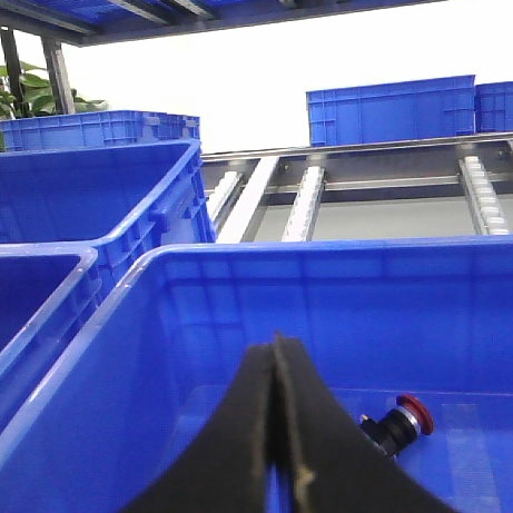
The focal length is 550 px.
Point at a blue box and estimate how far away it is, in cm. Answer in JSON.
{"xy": [431, 107], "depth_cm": 141.9}
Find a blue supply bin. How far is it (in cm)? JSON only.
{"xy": [501, 328], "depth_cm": 46.8}
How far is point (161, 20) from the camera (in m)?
2.00
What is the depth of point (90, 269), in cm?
49.3
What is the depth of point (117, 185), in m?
0.84
